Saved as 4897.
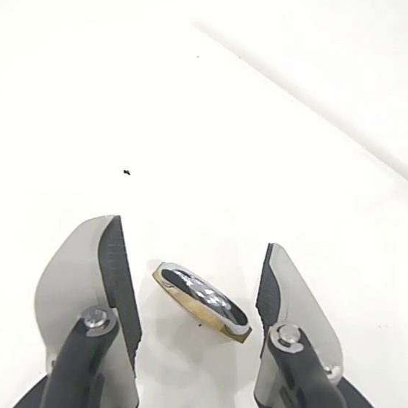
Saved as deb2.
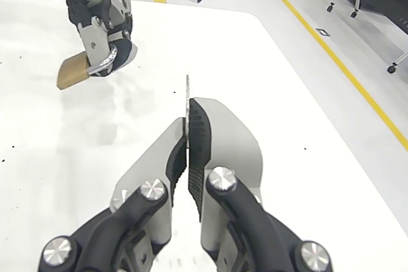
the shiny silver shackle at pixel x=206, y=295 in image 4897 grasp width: 0.014 meters.
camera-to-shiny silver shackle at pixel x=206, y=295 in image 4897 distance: 0.137 meters.
